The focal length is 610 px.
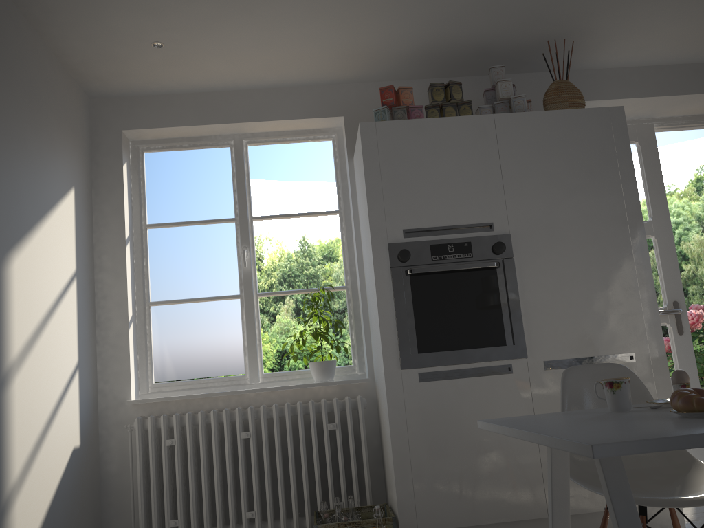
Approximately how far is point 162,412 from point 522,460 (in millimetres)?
1870

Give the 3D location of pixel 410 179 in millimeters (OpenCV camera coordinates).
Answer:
(291, -536, 3021)

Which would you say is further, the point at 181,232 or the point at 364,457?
the point at 181,232

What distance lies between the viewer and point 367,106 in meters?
3.62

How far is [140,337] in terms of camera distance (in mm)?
3480

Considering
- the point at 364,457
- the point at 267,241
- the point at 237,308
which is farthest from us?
the point at 267,241

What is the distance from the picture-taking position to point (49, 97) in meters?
2.95

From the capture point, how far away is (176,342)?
11.6ft

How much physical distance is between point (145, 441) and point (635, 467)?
2.32m

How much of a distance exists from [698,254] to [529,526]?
442 inches

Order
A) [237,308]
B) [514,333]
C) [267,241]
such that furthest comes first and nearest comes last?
[267,241]
[237,308]
[514,333]

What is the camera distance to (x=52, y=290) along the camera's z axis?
2.80m

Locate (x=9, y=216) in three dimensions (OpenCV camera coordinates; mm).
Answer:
(-1377, -286, 2453)

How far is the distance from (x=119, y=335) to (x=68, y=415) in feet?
1.89

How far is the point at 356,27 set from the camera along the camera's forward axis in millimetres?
3070

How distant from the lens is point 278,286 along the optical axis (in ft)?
39.7

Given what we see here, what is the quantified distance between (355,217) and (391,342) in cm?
92

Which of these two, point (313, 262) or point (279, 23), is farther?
point (313, 262)

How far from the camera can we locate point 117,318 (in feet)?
11.0

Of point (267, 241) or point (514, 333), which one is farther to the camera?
point (267, 241)

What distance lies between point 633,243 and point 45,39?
9.95 ft

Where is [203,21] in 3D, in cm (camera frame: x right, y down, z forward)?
(-71, -127, 290)

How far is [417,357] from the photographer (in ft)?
9.41
